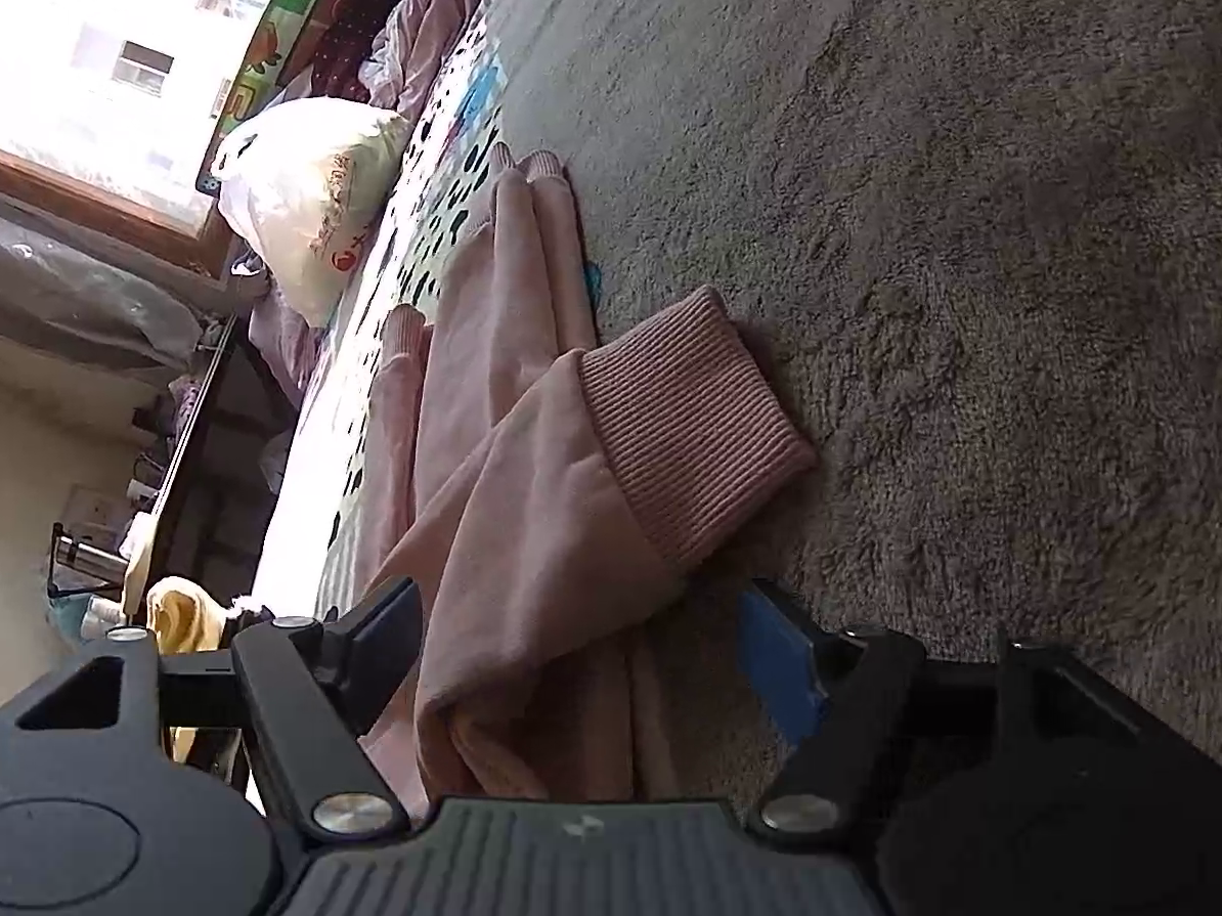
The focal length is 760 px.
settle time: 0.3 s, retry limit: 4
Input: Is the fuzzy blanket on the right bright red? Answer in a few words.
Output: No, it's greyish.
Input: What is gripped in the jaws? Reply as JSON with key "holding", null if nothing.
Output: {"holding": null}
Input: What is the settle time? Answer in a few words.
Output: 0.3 s
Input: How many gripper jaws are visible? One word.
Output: Two
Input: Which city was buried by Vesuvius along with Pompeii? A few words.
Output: Herculaneum
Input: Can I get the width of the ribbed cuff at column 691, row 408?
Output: 3.9 cm
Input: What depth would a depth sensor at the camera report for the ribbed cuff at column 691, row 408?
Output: 16.3 cm
